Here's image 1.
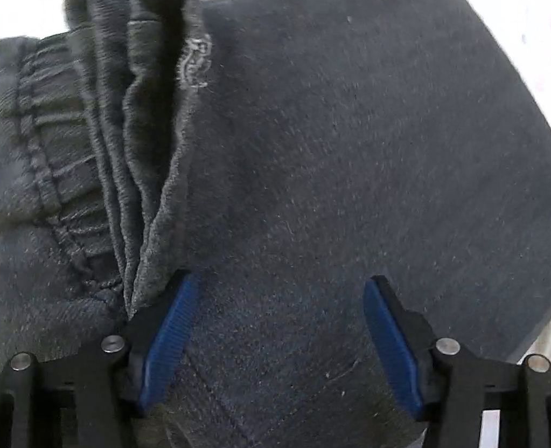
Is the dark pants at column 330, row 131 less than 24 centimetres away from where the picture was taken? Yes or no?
Yes.
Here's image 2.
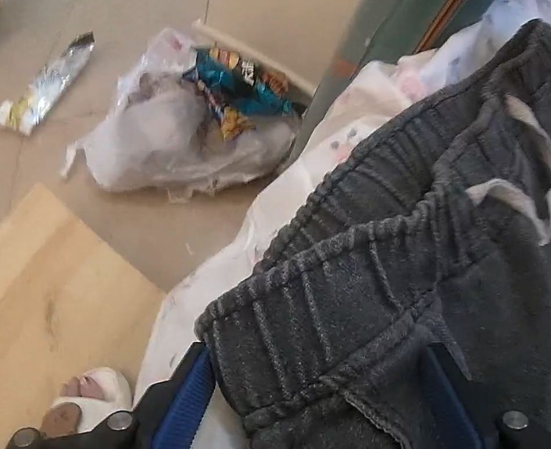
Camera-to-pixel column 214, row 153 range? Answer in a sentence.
Along the camera's viewing axis, pixel column 214, row 153 is 57.4 centimetres out.
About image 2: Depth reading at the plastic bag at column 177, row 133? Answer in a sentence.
The camera depth at the plastic bag at column 177, row 133 is 54.1 centimetres.
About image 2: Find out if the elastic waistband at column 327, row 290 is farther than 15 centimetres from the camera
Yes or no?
No.
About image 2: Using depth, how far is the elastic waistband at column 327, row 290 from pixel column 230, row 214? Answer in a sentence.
The estimated distance from pixel column 230, row 214 to the elastic waistband at column 327, row 290 is 51.3 centimetres.
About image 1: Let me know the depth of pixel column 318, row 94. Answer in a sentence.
The distance between the lens and pixel column 318, row 94 is 13.9 centimetres.
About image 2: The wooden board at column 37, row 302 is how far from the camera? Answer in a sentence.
The wooden board at column 37, row 302 appears at a camera distance of 37.9 centimetres.
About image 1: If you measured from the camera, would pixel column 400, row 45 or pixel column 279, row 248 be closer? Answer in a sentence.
When pixel column 400, row 45 and pixel column 279, row 248 are compared by distance to the camera, the closer is pixel column 279, row 248.
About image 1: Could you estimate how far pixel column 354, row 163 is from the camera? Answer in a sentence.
Measured from the camera, pixel column 354, row 163 is 13.7 centimetres away.
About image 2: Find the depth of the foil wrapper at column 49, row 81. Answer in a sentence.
The foil wrapper at column 49, row 81 appears at a camera distance of 60.7 centimetres.
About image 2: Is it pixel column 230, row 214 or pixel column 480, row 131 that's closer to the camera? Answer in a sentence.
In the depth comparison of pixel column 230, row 214 and pixel column 480, row 131, the closer one is pixel column 480, row 131.
